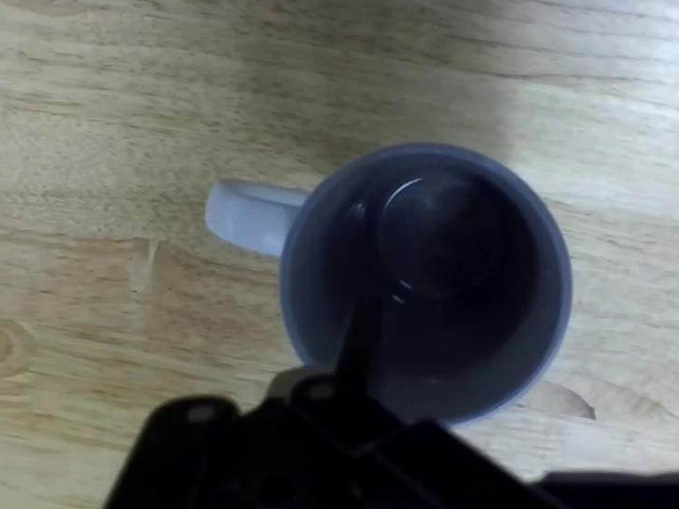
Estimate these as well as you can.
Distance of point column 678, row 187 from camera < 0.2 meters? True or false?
false

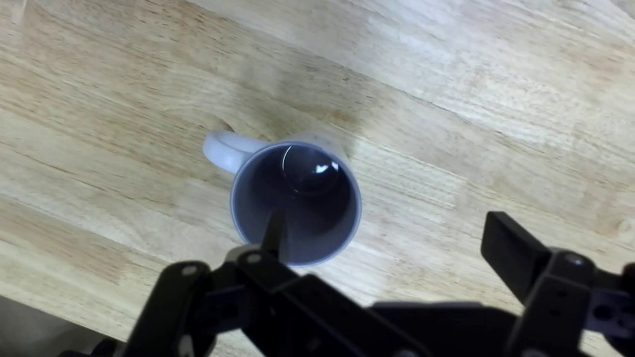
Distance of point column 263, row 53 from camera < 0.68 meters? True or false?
true

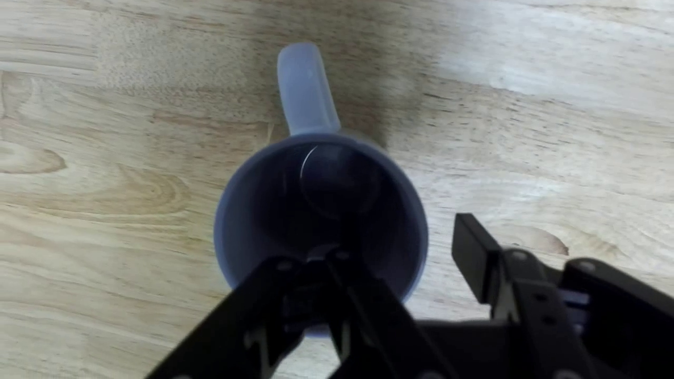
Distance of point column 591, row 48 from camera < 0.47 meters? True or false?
true

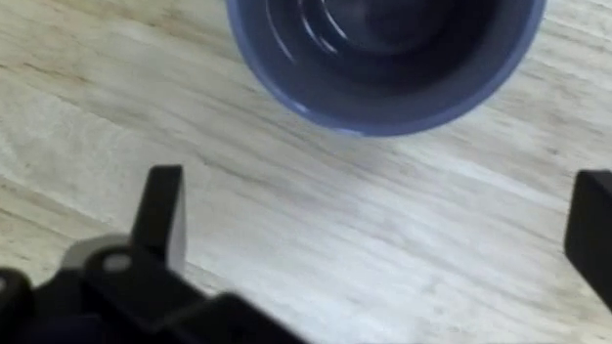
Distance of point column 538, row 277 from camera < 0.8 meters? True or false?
true

